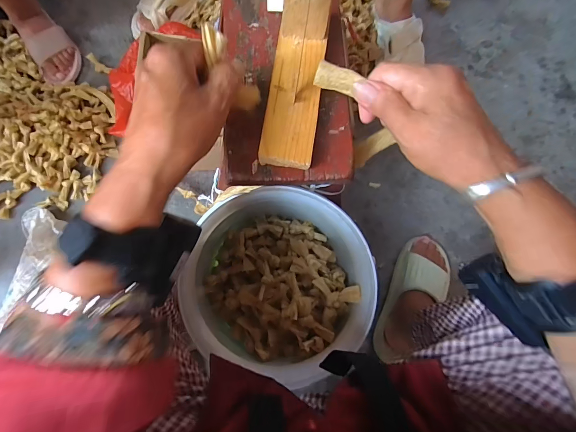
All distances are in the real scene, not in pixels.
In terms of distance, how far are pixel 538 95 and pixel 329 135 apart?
78.5 cm

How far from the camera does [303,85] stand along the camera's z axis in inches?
11.02

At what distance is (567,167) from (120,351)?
3.281 feet

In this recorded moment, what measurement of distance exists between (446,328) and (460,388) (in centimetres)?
11.5

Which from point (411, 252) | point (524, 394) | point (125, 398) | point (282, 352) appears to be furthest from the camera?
point (411, 252)

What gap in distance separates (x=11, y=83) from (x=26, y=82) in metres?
0.04

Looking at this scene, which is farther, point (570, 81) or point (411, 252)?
point (570, 81)

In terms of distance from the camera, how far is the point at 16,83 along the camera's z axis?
2.288 ft

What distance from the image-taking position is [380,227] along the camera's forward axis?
736mm

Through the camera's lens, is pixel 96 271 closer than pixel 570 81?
Yes

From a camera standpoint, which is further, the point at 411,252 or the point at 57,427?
the point at 411,252

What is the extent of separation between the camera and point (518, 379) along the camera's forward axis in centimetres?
29.9

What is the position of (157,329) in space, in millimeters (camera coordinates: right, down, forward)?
(-88, 75, 210)

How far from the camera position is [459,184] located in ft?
0.75

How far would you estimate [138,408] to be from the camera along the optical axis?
0.20m

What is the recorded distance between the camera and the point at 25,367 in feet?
0.52

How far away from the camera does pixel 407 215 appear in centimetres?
72.8

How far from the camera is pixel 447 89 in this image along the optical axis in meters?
0.22

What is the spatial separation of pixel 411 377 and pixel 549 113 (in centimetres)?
76.9

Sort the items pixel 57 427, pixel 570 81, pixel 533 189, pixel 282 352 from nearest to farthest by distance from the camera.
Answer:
pixel 57 427 < pixel 533 189 < pixel 282 352 < pixel 570 81

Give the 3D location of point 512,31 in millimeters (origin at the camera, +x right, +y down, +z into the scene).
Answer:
(546, -459, 828)

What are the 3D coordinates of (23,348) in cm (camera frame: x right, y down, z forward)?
(-13.9, 6.9, 15.9)

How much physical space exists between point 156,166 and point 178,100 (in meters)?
0.04
